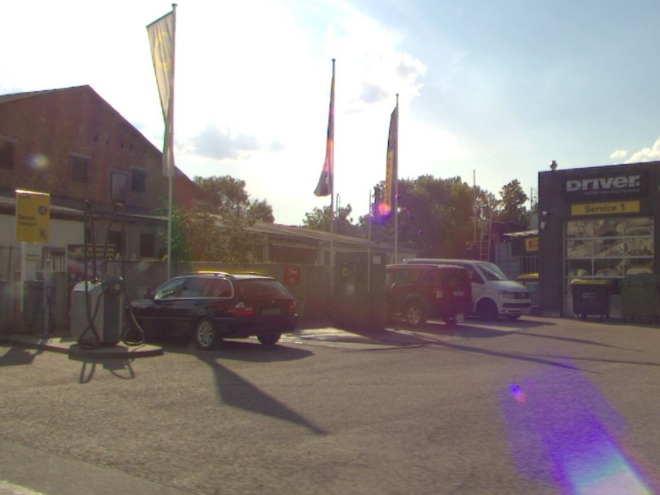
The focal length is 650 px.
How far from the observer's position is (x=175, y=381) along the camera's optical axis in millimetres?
8779

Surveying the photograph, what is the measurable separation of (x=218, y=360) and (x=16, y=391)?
347 cm

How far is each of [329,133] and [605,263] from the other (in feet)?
43.7

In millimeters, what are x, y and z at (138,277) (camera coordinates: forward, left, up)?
(17133, 4640, -725)

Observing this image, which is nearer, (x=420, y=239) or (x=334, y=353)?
(x=334, y=353)

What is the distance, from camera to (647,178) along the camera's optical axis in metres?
20.2

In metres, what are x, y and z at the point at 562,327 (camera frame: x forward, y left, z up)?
(18.00, -6.74, -2.24)

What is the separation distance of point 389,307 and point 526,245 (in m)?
10.8

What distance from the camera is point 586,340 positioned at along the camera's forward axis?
1430 cm

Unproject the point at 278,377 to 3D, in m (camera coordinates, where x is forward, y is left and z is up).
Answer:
(9.02, 0.67, -1.71)

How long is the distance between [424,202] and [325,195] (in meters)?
58.0

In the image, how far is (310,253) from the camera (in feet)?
134

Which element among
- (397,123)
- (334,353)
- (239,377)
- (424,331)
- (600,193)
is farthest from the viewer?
(397,123)

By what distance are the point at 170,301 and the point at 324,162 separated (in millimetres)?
10678

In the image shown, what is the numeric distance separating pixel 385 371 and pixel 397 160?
49.7 ft

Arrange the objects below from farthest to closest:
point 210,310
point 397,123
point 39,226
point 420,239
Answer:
point 420,239 → point 397,123 → point 39,226 → point 210,310

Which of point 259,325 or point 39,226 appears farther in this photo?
point 39,226

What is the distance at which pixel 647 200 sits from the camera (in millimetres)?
20254

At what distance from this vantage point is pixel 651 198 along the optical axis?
793 inches

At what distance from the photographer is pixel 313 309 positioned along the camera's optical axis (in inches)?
830

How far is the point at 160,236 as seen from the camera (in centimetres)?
2984

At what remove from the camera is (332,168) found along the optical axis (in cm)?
2170

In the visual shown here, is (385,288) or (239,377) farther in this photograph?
(385,288)
